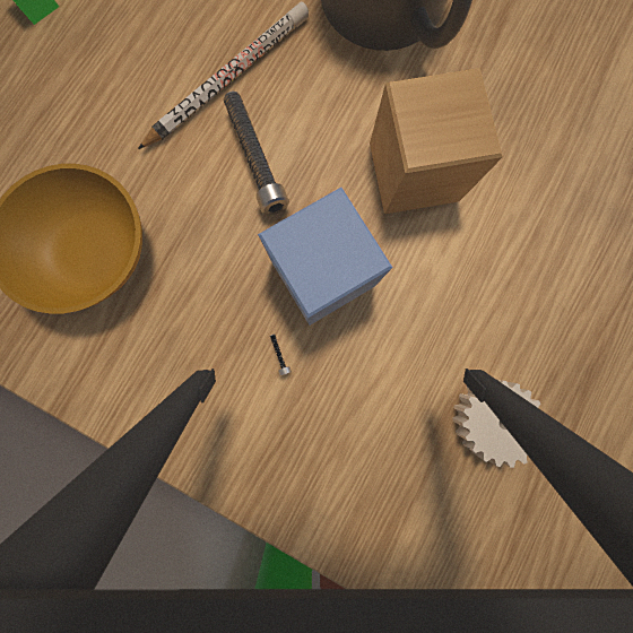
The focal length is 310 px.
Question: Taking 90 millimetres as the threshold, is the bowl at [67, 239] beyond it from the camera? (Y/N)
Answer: Y.

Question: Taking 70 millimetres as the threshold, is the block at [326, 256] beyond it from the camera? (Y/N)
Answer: Y.

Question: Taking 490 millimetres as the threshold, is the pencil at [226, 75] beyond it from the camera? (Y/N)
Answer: N.

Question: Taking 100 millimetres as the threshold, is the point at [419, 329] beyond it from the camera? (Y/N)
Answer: Y.

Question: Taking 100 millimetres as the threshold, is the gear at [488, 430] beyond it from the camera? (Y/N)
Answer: Y.

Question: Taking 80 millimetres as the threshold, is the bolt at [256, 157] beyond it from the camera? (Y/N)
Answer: Y.

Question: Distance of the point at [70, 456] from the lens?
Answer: 624 millimetres.

